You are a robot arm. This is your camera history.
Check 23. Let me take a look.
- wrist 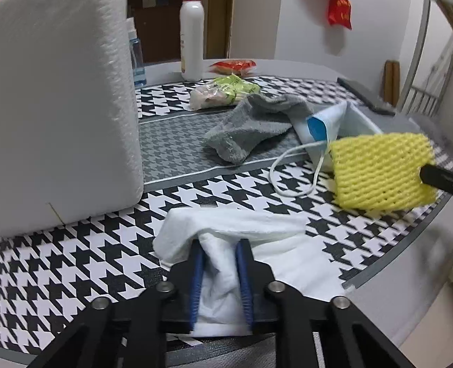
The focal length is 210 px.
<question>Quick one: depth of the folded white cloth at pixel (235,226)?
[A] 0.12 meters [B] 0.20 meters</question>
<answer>A</answer>
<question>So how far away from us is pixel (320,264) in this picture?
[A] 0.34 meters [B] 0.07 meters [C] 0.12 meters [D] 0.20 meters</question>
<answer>C</answer>
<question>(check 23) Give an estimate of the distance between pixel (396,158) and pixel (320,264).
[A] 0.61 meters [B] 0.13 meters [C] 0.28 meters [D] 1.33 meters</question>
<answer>B</answer>
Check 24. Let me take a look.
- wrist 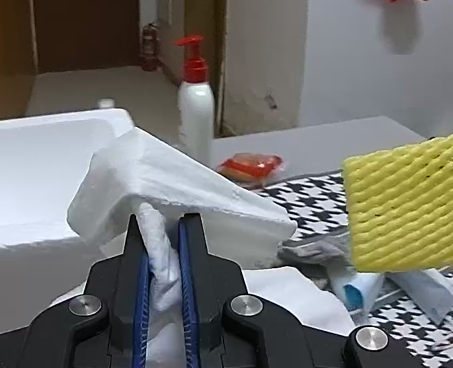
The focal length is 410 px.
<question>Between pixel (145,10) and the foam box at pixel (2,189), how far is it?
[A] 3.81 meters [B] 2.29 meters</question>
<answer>A</answer>
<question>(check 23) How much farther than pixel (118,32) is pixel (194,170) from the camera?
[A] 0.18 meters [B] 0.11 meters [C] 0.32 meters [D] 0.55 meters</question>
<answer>B</answer>
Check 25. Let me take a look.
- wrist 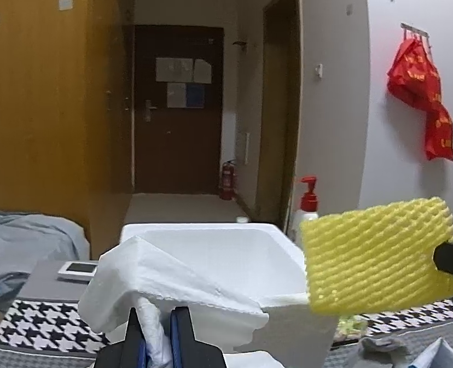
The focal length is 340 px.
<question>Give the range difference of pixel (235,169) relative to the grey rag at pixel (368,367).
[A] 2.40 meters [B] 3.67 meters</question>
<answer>B</answer>
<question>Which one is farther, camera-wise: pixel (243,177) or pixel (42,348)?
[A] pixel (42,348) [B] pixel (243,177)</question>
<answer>B</answer>
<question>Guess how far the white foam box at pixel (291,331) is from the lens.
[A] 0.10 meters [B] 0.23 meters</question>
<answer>B</answer>
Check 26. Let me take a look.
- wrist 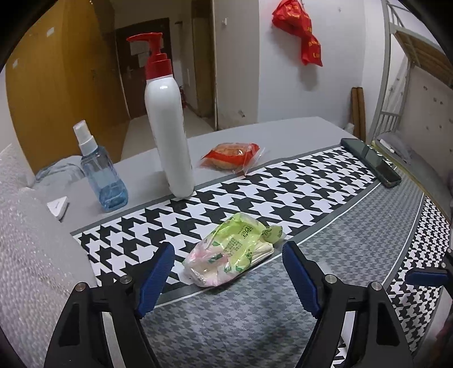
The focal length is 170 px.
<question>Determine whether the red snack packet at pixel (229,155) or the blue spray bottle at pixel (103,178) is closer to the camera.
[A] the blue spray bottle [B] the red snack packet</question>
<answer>A</answer>
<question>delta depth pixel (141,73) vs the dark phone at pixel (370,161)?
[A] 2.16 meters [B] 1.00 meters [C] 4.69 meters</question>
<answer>A</answer>
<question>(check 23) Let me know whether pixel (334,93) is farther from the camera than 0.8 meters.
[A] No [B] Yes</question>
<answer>A</answer>
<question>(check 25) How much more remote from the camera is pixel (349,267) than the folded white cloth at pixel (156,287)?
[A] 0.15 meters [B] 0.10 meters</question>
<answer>B</answer>
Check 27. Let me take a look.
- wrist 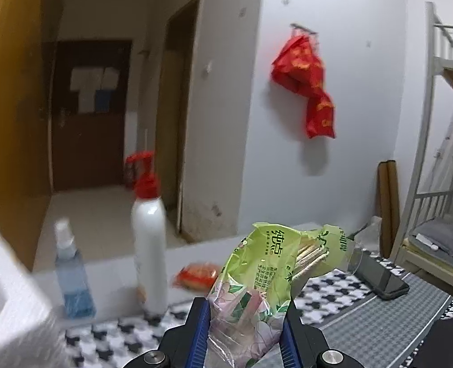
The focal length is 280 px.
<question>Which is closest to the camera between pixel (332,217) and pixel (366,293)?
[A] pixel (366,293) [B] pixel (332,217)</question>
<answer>A</answer>
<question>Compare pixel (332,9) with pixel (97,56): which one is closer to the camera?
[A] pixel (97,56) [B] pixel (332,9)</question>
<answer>B</answer>
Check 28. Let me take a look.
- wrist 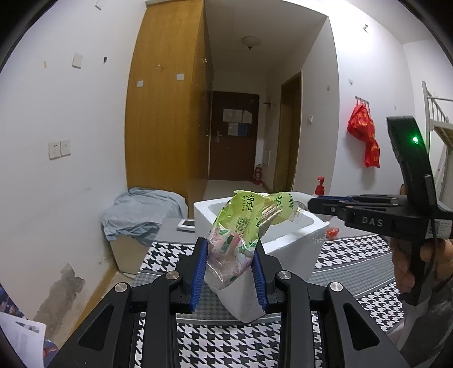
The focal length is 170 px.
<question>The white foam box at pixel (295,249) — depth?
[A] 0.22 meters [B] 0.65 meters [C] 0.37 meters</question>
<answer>A</answer>
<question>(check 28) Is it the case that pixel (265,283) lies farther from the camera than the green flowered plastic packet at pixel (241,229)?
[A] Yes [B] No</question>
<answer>B</answer>
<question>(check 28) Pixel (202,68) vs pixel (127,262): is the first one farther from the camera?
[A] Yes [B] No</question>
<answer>A</answer>
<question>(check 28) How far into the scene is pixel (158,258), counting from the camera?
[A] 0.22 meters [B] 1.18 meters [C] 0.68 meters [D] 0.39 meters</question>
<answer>D</answer>
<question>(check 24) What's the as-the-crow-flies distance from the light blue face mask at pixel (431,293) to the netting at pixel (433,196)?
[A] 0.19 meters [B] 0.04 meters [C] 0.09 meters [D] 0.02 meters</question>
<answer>A</answer>
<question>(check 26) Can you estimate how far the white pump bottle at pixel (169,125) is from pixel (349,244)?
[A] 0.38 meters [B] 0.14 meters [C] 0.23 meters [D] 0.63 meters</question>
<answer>C</answer>
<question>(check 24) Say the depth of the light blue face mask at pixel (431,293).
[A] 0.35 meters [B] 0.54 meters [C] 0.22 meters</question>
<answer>A</answer>
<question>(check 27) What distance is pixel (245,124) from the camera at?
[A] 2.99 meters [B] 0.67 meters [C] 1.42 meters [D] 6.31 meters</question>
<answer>C</answer>
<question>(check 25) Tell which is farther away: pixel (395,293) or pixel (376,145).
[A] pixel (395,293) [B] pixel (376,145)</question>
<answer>B</answer>
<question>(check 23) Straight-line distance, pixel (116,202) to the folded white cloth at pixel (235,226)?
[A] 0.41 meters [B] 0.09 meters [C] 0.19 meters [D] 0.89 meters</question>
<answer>B</answer>
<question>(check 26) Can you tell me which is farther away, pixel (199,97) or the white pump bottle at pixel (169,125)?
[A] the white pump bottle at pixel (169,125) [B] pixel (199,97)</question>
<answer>B</answer>
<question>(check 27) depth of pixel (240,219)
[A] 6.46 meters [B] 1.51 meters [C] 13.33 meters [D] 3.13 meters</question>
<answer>B</answer>
